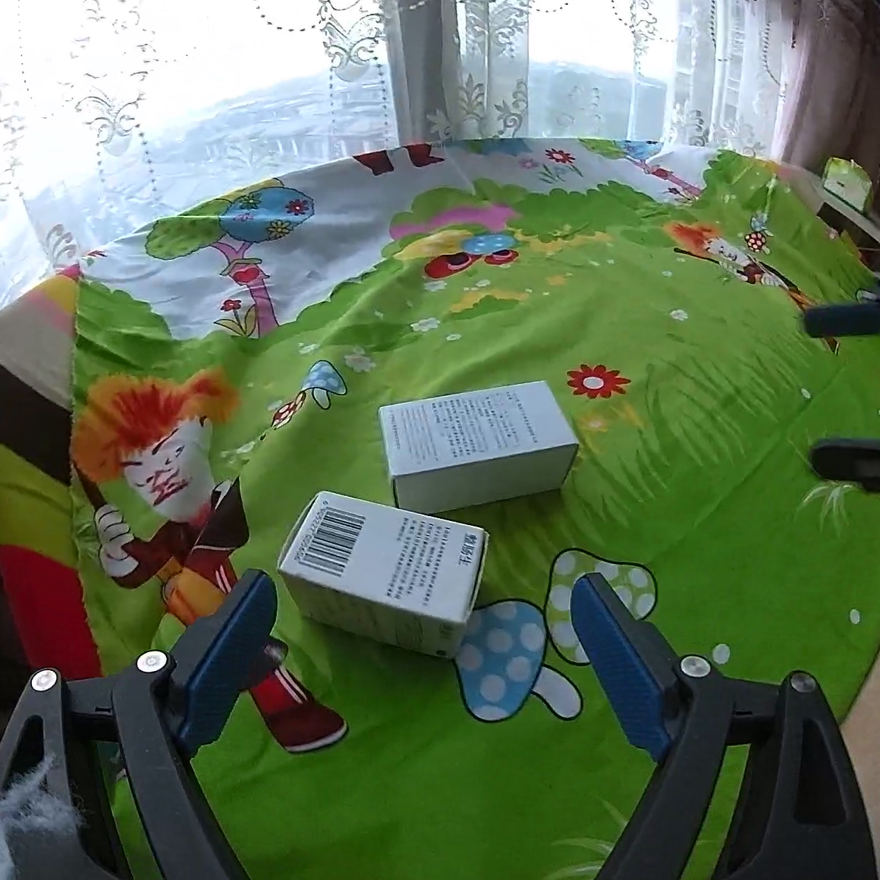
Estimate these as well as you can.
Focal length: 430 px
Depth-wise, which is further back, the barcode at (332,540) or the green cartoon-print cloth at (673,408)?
green cartoon-print cloth
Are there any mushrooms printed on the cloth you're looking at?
Yes, there are.
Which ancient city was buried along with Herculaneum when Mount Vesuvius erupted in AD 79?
Pompeii was buried along with Herculaneum in that eruption.
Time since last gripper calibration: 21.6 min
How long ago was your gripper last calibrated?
Your gripper was last calibrated 21.6 minutes ago.
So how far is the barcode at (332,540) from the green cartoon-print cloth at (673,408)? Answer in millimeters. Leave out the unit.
211
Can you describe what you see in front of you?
Two small printed boxes lie on a cartoon-print cloth in front of a window with sheer curtains, with gripper fingers in the foreground.
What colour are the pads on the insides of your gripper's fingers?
Dark blue.
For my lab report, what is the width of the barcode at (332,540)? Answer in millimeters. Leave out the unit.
16
